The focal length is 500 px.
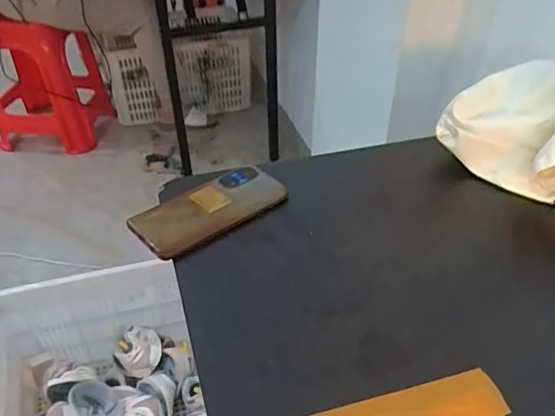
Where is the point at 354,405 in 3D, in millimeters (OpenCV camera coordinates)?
(59, 150, 368)

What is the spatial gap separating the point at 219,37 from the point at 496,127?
5.369ft

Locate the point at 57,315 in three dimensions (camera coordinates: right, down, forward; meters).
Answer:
(-0.503, 0.249, 1.129)

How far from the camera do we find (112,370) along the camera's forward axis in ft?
3.951

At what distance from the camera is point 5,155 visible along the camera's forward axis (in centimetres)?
203.7

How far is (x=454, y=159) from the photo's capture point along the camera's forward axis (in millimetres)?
642

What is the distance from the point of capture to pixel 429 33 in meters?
1.010

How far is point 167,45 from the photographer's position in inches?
77.94

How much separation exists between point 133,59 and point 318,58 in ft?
2.598

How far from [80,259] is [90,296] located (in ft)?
2.098

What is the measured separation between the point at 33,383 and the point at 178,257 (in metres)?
0.833

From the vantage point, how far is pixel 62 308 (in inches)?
43.97

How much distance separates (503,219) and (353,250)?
0.649 ft

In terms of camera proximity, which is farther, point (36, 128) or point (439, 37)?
point (36, 128)

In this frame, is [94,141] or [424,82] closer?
[424,82]

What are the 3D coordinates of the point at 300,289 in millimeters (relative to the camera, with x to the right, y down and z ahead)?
(21, 76, 454)

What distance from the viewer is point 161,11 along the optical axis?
1801mm

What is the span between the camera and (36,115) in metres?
1.976

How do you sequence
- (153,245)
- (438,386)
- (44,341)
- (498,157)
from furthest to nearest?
1. (44,341)
2. (498,157)
3. (153,245)
4. (438,386)

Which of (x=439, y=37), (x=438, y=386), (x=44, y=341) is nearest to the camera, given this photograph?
(x=438, y=386)

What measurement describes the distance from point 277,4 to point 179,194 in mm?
1444

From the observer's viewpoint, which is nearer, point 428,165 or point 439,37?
point 428,165

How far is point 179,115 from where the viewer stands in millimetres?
1905
